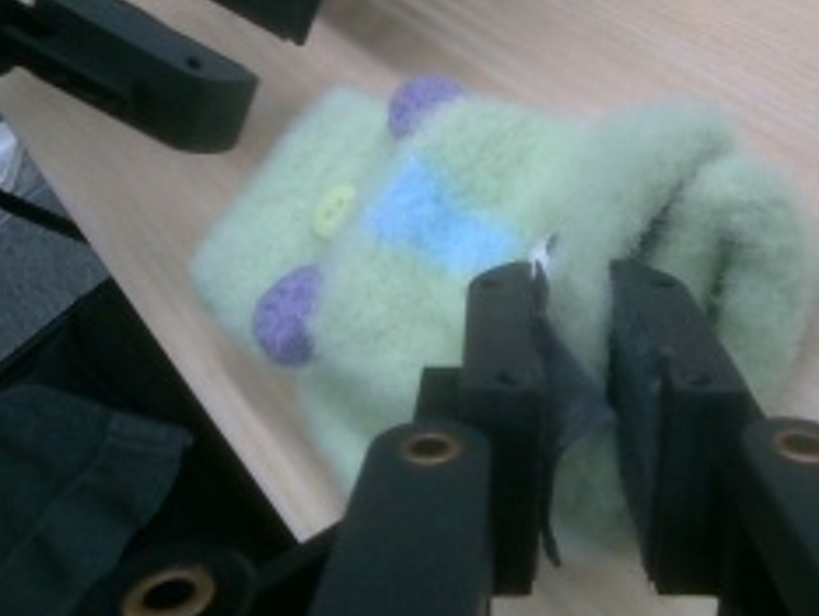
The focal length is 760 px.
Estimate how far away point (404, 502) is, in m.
0.06
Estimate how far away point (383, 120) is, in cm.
14.6
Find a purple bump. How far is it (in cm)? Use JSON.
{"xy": [285, 302], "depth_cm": 10.6}
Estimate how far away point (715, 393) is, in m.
0.07
